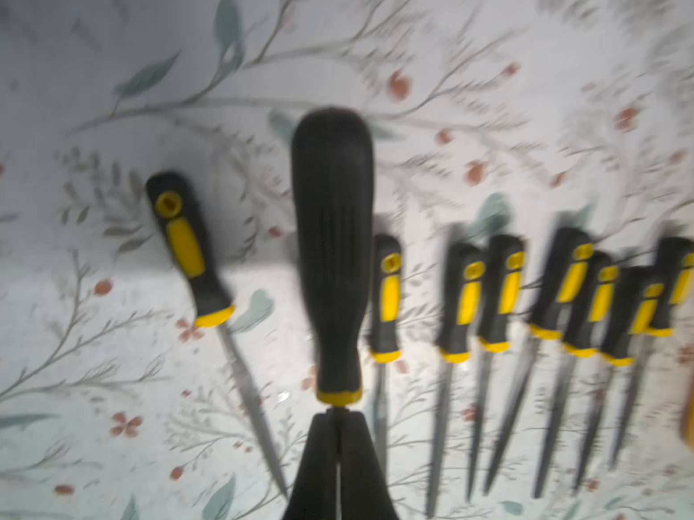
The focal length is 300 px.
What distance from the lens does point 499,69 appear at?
14.3 cm

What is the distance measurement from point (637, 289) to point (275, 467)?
0.748 feet

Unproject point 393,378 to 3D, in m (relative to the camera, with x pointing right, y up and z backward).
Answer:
(0.025, -0.061, -0.166)

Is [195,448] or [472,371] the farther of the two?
[472,371]

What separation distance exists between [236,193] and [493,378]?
176 millimetres

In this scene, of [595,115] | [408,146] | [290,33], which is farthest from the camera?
[595,115]

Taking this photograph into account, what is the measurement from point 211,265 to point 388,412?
0.400 ft

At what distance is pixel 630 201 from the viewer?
182 mm

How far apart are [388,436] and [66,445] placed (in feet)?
0.52

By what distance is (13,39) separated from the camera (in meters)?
0.10

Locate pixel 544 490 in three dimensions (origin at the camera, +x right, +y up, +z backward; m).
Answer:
(0.143, -0.156, -0.224)

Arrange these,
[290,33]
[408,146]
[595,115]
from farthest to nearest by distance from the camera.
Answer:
[595,115], [408,146], [290,33]

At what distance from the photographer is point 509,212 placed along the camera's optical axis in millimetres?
162

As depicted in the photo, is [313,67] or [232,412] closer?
[313,67]

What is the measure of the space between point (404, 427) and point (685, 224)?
0.21 metres

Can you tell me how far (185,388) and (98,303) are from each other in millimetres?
51

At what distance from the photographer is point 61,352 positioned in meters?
0.12

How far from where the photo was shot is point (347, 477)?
0.219 ft

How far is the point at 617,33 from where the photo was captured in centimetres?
15.4

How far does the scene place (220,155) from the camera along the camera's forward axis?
0.12 m

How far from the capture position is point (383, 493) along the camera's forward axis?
6.3 cm

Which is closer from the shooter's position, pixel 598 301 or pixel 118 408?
pixel 118 408

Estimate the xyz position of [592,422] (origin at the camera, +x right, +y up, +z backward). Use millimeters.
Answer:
(173, -108, -219)
